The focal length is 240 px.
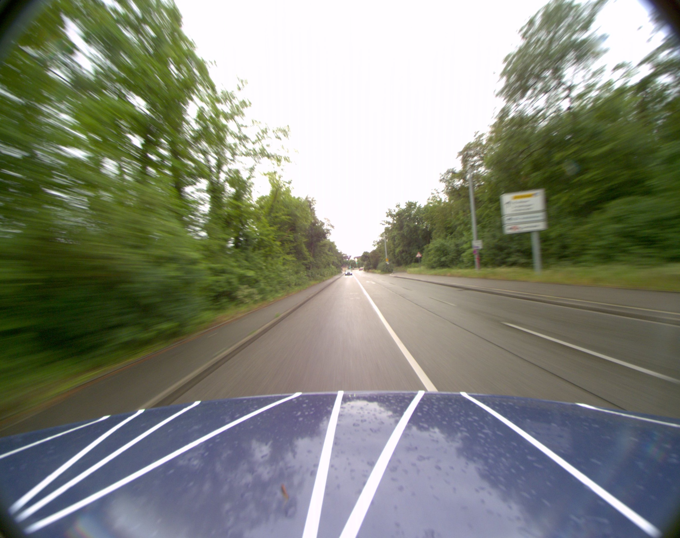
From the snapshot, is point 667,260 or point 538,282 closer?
point 667,260

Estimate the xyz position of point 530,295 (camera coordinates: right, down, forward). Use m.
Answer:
(7.83, 1.00, 9.91)

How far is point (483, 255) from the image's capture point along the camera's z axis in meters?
22.3

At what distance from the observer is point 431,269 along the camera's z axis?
32.9 m

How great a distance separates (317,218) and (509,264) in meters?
24.1

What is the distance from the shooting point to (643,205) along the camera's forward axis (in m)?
9.43

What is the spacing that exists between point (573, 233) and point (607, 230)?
3205mm

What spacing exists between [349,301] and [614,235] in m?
11.8

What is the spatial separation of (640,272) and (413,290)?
9598 mm

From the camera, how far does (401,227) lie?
59697mm

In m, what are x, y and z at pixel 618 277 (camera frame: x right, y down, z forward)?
(10.53, 0.23, 9.06)

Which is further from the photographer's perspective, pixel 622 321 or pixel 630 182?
pixel 630 182

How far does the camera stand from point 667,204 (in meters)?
9.20

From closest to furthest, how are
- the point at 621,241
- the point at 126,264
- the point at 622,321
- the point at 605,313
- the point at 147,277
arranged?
the point at 126,264 < the point at 147,277 < the point at 622,321 < the point at 605,313 < the point at 621,241

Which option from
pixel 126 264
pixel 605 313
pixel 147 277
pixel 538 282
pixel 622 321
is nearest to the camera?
pixel 126 264

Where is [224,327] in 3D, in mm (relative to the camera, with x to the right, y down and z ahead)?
(-3349, 1601, 6818)

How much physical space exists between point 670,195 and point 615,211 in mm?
2665

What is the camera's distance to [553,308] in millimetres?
7936

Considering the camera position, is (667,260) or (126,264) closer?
(126,264)

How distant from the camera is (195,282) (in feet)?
18.5

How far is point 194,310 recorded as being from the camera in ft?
18.3

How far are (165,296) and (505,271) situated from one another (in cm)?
1768

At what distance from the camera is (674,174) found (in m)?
10.0
